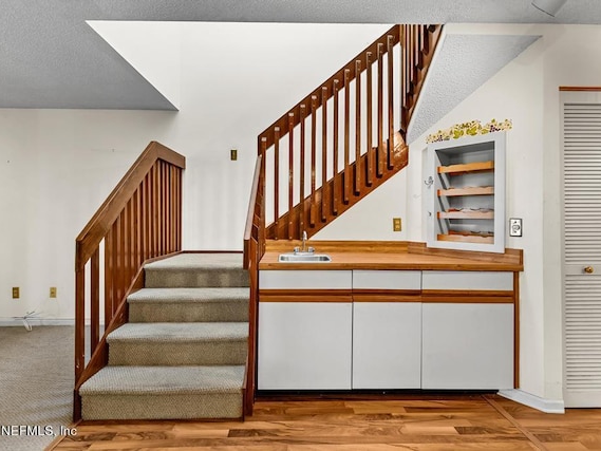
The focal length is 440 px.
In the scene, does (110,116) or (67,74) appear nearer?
(67,74)

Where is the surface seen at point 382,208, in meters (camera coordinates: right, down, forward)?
(0.72, -0.15, 3.87)

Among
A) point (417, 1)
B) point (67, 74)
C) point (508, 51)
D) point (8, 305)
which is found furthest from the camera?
point (8, 305)

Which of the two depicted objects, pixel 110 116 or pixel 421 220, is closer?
pixel 421 220

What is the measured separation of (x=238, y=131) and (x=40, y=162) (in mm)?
2025

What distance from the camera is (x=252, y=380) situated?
2.60 m

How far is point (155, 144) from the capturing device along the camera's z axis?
3.53 metres

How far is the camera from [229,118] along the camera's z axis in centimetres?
449

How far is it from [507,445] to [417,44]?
9.13ft

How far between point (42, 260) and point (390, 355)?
3.60 meters

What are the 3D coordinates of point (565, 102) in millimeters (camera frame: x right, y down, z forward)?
(1626, -752, 2743)

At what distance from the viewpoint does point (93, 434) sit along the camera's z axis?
230 centimetres

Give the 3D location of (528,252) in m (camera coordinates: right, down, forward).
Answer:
(1.41, 0.17, 2.77)

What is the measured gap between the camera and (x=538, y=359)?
2711 mm

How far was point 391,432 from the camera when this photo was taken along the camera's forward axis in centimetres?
238

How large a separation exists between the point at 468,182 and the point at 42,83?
11.5ft

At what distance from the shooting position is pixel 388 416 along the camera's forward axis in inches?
102

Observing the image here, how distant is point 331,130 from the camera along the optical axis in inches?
172

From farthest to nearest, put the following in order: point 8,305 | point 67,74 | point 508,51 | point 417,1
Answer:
point 8,305
point 67,74
point 508,51
point 417,1

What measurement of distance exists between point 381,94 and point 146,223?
2.24m

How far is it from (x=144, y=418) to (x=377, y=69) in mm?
3322

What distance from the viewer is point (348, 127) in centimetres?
381

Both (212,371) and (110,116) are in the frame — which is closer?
(212,371)
